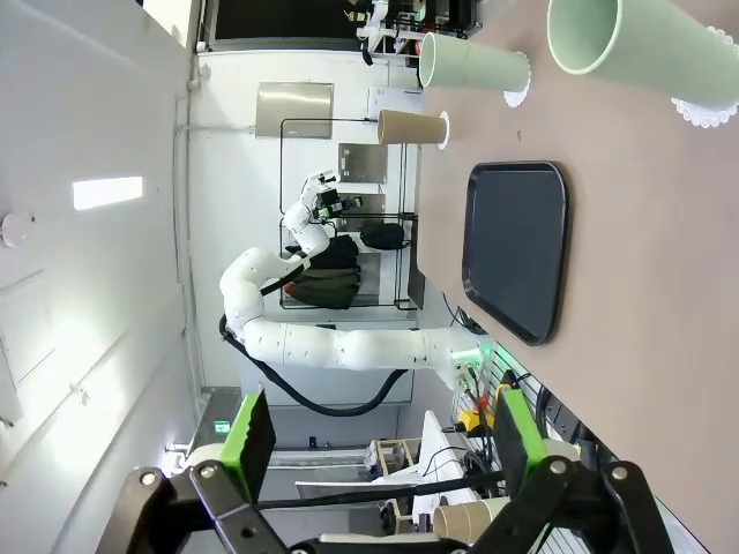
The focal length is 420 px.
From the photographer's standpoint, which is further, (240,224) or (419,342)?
(240,224)

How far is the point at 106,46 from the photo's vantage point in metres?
1.95

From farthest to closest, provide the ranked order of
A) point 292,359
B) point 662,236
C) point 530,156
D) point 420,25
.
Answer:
point 420,25 > point 292,359 > point 530,156 > point 662,236

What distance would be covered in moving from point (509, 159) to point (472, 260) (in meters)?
0.23

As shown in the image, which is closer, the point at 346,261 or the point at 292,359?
the point at 292,359

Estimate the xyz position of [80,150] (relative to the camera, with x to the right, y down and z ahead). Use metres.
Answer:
(-1.708, -0.827, 1.923)

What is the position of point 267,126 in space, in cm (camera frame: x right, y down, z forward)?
(-109.1, -172.3, 402.6)

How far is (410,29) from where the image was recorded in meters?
2.70

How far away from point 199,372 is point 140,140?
2741mm

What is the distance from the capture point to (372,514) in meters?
3.33

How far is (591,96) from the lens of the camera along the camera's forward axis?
417 mm

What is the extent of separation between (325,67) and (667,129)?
14.278 ft

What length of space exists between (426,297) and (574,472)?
4110mm

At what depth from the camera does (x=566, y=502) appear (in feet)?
0.28

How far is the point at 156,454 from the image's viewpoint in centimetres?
315.0

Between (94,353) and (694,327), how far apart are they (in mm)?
2803

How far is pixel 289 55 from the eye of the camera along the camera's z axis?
387.9 centimetres

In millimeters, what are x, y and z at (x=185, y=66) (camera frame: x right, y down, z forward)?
(-1912, -2309, 3541)

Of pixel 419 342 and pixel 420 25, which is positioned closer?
pixel 419 342

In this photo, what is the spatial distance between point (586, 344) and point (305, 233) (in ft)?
3.17

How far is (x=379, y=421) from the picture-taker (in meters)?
5.19

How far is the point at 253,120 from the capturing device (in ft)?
13.08

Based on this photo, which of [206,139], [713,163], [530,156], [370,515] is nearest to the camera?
[713,163]
